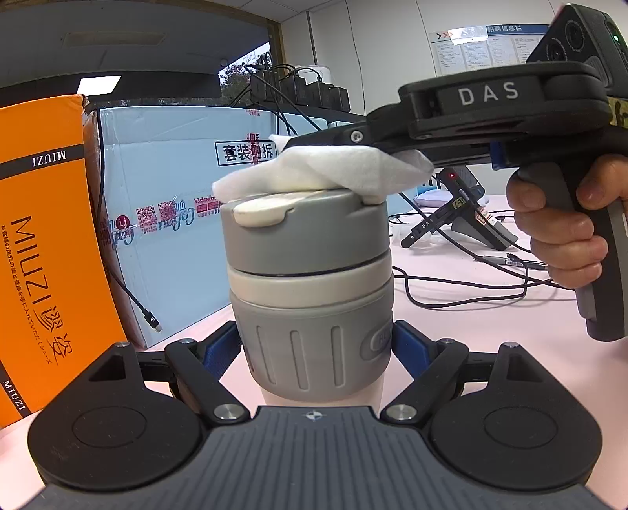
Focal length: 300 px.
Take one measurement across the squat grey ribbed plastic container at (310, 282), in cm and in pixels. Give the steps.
True span: about 6.3 cm
Edges: (232, 305), (393, 288)
Apparent span = sqrt((393 - 232)^2 + (305 - 288)^2) = 162 px
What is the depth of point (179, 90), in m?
3.07
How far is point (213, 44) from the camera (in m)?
2.59
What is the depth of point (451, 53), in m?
1.82
